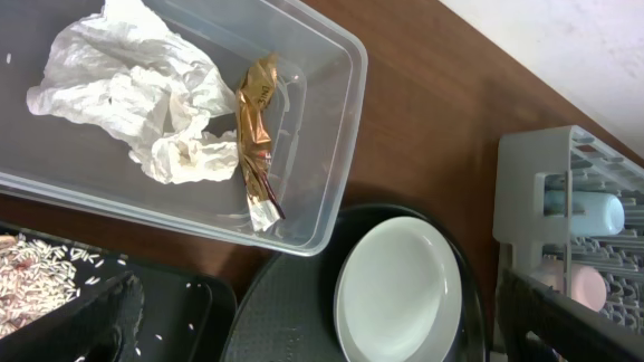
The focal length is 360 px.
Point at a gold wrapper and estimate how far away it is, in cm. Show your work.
Position in the image: (256, 92)
Endpoints: (255, 63), (263, 229)
Apparent size = √((263 - 255)² + (229 - 63)²) = 166 px
Physical size ≈ 15.0 cm
Depth = focal length × physical size / apparent size = 360 × 15.0 / 166 = 32.5 cm
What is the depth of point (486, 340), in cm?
47.8
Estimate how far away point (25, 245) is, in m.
0.257
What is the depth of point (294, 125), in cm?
37.8
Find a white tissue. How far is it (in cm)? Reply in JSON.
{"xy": [128, 76], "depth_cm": 26.2}
